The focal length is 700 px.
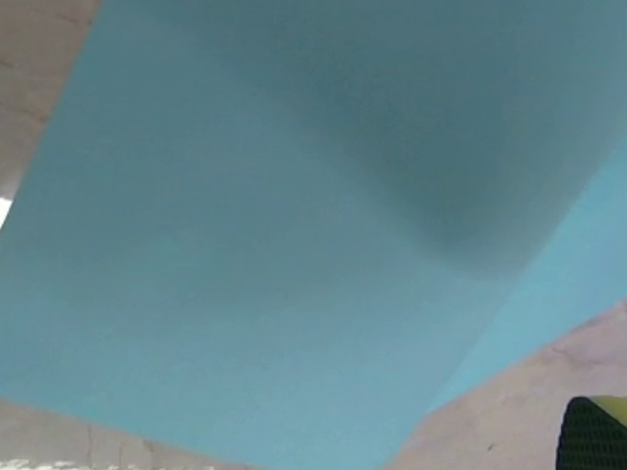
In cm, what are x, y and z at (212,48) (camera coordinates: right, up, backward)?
(-1.2, 2.2, -8.2)

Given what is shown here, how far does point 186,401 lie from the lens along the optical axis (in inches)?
4.51

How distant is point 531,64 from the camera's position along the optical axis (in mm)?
110

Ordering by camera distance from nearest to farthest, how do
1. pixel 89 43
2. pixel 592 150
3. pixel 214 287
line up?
pixel 89 43, pixel 214 287, pixel 592 150

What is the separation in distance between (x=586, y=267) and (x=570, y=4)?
0.208 ft

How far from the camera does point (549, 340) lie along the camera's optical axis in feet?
0.526

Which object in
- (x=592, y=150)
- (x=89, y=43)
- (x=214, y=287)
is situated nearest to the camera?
(x=89, y=43)

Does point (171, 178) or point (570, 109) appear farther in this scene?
point (570, 109)

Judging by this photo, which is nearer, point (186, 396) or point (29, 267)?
point (29, 267)

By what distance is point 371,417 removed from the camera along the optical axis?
0.470 ft

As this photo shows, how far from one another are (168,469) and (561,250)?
0.085 metres

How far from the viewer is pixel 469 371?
0.151 m

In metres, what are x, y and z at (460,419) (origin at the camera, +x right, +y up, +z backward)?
(0.032, -0.040, -0.160)

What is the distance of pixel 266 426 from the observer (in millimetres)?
128

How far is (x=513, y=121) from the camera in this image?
115mm

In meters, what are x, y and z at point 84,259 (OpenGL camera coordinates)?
(-0.030, -0.003, -0.090)

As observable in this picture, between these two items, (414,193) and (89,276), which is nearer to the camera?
(89,276)

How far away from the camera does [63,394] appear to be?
0.101 metres

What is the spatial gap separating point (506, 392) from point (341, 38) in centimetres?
10.3

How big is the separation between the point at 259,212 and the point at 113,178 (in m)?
0.023

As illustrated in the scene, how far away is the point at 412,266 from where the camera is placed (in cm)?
12.3
